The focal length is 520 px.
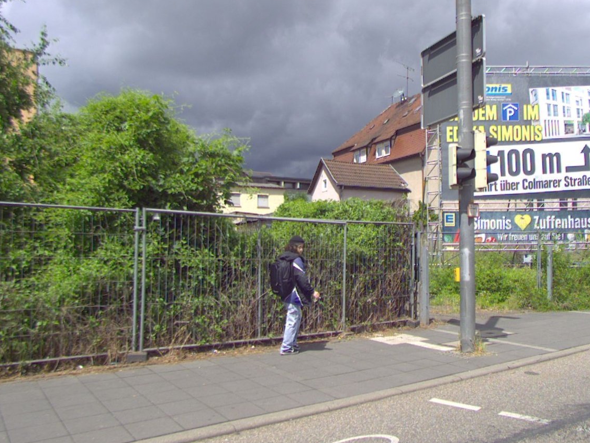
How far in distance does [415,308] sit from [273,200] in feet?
148

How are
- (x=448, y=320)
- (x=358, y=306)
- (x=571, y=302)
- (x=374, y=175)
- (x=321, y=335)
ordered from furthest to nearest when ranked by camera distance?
(x=374, y=175) > (x=571, y=302) > (x=448, y=320) > (x=358, y=306) > (x=321, y=335)

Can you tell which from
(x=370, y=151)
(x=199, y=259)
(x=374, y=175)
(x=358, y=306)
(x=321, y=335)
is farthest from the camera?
(x=370, y=151)

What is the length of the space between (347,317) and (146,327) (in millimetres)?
3386

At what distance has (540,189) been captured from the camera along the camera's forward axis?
16.8m

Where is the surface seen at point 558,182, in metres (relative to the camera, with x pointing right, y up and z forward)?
(8.75, 1.25, 16.73)

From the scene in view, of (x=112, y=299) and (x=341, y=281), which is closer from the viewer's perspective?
(x=112, y=299)

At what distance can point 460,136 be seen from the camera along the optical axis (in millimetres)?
7545

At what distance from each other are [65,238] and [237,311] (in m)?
2.76

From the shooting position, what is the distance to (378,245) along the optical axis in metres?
9.63

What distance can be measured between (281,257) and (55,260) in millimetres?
3219

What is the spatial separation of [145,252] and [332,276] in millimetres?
3247

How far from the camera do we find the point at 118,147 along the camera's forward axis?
306 inches

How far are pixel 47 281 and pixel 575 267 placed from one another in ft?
51.8

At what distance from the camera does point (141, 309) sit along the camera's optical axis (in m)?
7.07

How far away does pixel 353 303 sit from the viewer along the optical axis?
29.8 ft

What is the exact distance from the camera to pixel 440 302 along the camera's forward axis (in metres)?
14.0

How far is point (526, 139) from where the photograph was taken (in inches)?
661

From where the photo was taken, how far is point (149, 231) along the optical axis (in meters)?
7.88

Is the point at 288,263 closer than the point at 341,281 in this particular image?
Yes

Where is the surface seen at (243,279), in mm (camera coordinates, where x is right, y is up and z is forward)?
(-789, -870, 8127)

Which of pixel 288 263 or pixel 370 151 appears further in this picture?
pixel 370 151

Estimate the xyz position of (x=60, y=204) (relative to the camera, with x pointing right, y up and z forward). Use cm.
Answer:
(-281, 19, 652)
